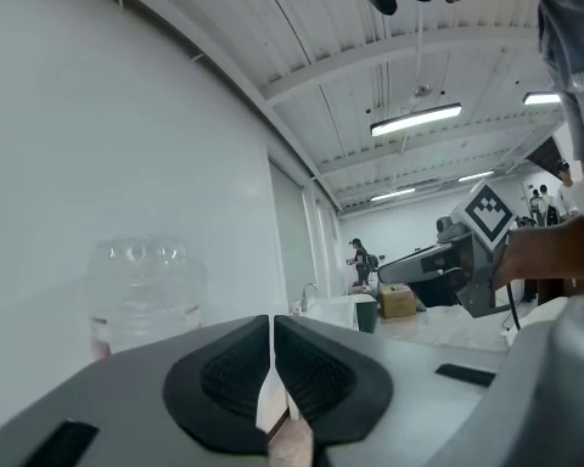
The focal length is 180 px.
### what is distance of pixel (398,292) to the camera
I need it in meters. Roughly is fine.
Roughly 2.39 meters.

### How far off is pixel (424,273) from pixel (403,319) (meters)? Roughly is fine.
Around 2.75 meters, point to point.

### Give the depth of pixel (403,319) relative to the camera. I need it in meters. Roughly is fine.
I'd estimate 2.27 meters.

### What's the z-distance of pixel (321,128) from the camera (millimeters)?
Looks like 1976 millimeters.

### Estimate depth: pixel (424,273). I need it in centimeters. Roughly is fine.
Depth: 20 centimeters.

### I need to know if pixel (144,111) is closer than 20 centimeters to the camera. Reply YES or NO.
NO

